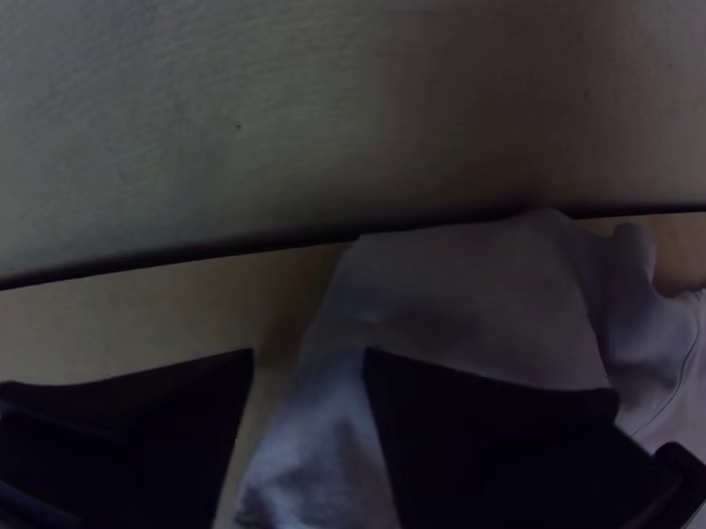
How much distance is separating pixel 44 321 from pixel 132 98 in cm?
12.1

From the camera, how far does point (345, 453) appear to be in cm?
9.9

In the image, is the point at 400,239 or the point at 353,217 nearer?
the point at 400,239

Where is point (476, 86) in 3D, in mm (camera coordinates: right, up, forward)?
(45, 62, 102)

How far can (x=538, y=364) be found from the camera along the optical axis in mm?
114

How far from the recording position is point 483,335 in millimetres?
117

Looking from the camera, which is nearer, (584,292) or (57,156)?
(57,156)

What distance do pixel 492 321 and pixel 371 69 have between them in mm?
97

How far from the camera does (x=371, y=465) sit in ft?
0.319

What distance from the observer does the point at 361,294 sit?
12.1 cm

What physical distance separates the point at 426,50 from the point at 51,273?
22.9 cm

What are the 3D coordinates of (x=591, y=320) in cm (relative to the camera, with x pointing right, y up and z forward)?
(10.8, -2.4, 12.2)

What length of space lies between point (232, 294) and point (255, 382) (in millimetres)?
36

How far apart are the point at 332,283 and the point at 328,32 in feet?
0.280

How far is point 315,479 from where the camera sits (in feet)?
0.313

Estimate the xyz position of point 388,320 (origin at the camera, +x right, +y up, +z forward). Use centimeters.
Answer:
(1.3, -2.0, 11.7)

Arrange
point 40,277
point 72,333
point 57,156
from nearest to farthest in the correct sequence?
point 57,156, point 72,333, point 40,277

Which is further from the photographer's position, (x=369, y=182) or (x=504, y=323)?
(x=369, y=182)

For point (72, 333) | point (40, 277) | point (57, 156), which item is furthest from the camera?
point (40, 277)

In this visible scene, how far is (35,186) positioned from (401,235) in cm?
15.8

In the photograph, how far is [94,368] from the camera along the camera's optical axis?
4.28 inches

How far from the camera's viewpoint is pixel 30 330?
0.110 m

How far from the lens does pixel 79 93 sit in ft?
0.230
